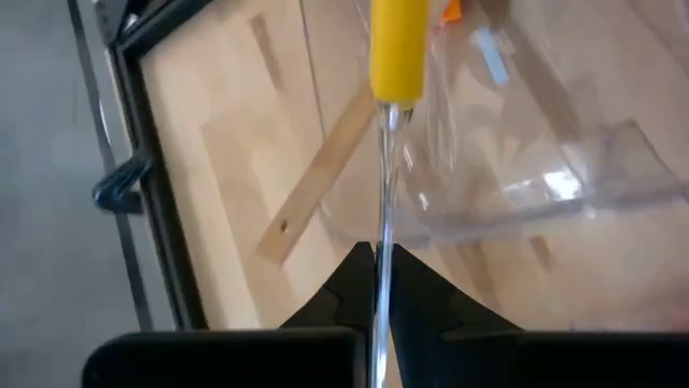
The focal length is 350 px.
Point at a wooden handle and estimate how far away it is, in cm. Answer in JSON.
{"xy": [283, 232], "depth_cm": 29.8}
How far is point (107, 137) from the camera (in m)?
1.671
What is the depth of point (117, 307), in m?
1.546
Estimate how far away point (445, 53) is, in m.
0.261
